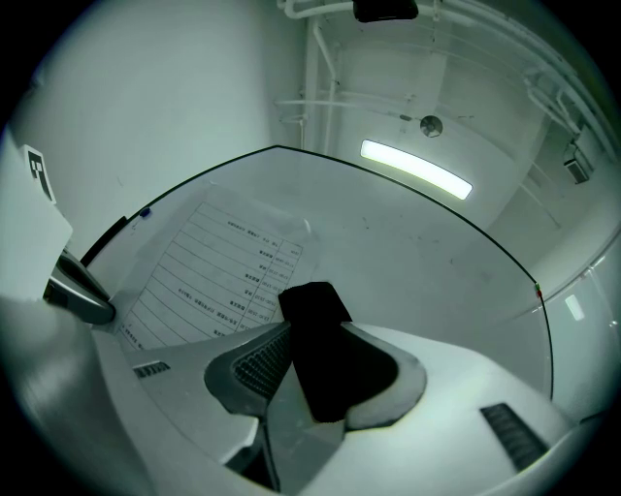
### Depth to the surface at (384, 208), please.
11.4 in

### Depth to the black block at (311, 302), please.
4.5 in

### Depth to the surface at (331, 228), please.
9.1 in

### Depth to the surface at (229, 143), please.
48.7 in

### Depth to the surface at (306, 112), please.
60.9 in

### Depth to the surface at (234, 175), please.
13.0 in

